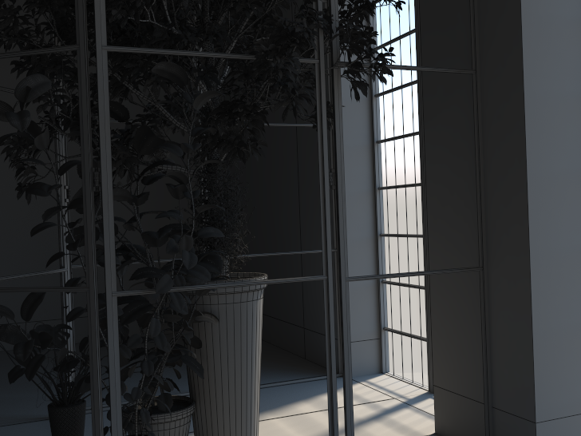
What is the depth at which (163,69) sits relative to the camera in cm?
323

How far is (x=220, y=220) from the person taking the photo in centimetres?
433

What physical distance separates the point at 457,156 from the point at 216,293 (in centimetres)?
166

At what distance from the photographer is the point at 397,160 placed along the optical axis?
6047 mm

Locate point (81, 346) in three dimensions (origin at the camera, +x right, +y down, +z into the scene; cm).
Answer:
(-106, 66, 369)

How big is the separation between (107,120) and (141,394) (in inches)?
55.7

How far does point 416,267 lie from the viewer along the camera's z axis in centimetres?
583

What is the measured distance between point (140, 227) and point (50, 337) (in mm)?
1010

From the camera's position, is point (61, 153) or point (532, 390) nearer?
point (532, 390)

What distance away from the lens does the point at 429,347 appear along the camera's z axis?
18.4ft

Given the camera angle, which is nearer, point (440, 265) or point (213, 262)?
point (213, 262)

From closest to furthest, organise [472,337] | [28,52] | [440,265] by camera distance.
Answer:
[28,52]
[472,337]
[440,265]

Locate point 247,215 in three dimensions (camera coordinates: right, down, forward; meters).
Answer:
(-0.52, -0.03, 8.79)

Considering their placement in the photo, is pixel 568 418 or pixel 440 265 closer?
pixel 568 418

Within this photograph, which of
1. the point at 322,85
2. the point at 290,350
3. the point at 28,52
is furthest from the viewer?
the point at 290,350

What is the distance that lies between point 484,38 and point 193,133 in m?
1.79

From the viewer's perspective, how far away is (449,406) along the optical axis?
14.5 feet

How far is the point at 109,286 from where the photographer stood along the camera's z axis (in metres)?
3.26

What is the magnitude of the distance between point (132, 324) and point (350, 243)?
3.91 metres

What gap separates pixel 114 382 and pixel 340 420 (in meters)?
2.19

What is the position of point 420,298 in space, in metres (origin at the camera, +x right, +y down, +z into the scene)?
(1.08, 0.66, 5.77)

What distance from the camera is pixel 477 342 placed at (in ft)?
13.6

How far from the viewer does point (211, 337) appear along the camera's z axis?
421 cm
